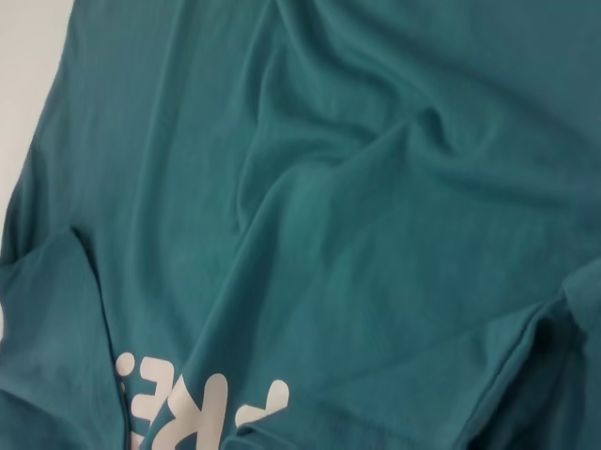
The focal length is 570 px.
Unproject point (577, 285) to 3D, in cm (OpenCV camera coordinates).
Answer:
(9.2, 2.0, 19.4)

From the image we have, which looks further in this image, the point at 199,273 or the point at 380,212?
the point at 199,273

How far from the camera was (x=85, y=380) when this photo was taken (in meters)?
0.344

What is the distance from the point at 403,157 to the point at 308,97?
0.073 meters

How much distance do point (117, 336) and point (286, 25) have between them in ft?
0.677

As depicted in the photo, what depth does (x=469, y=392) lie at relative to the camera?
205 millimetres

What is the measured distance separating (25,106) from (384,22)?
1.267 ft

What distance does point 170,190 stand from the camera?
351 millimetres

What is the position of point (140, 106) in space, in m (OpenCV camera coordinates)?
(-0.115, -0.085, 0.399)

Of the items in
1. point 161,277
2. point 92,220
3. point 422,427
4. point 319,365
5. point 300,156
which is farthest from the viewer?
point 92,220

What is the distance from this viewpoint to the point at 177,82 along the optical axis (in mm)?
378

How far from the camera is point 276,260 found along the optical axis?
27.6 cm

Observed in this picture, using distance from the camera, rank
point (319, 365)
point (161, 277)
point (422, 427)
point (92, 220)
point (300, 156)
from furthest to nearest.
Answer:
point (92, 220), point (161, 277), point (300, 156), point (319, 365), point (422, 427)

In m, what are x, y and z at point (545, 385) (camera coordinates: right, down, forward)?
(0.080, 0.053, 0.192)

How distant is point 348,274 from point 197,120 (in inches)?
6.30

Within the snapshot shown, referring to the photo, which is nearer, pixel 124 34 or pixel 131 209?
pixel 131 209

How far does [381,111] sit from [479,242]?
0.083m

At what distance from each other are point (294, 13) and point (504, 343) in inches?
8.30

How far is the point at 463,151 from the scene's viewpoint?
0.235 m

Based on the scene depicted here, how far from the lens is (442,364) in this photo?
21.5 centimetres

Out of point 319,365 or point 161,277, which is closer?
point 319,365

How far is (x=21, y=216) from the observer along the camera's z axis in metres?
0.441

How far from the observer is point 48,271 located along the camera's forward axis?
1.306 ft
